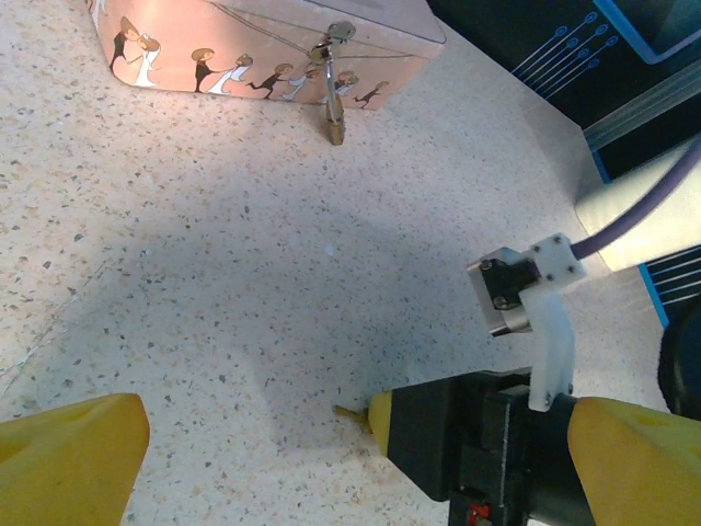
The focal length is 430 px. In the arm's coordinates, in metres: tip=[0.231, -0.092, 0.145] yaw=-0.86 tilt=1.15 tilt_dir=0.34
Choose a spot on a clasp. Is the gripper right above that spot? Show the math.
Clasp: pixel (341, 33)
Spot straight below the gripper: (164, 466)
Gap right in the image ≈ 0.029 m
Gap up in the image ≈ 0.250 m
Image right, in the arm's axes = (cos(yaw), sin(yaw)) = (cos(-0.86), sin(-0.86)) = (0.652, -0.758)
Image up, in the arm's axes = (-sin(yaw), cos(yaw)) = (0.758, 0.652)
Move = gap right × image right + gap up × image up = 0.029 × (0.652, -0.758) + 0.250 × (0.758, 0.652) = (0.208, 0.141) m
Goal = tip + move = (0.231, -0.092) + (0.208, 0.141) = (0.439, 0.049) m
Distance to move = √(0.208² + 0.141²) = 0.251 m
Lined up (within 0.02 m)? 0.251 ≥ 0.02, so no
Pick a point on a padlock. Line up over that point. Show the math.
Padlock: pixel (334, 123)
Spot straight below the gripper: (164, 466)
Gap right in the image ≈ 0.064 m
Gap up in the image ≈ 0.239 m
Image right, in the arm's axes = (cos(yaw), sin(yaw)) = (cos(-0.86), sin(-0.86)) = (0.652, -0.758)
Image up, in the arm's axes = (-sin(yaw), cos(yaw)) = (0.758, 0.652)
Move = gap right × image right + gap up × image up = 0.064 × (0.652, -0.758) + 0.239 × (0.758, 0.652) = (0.223, 0.107) m
Goal = tip + move = (0.231, -0.092) + (0.223, 0.107) = (0.454, 0.015) m
Distance to move = √(0.223² + 0.107²) = 0.247 m
Lined up before the move (within 0.02 m)? 0.247 ≥ 0.02, so no
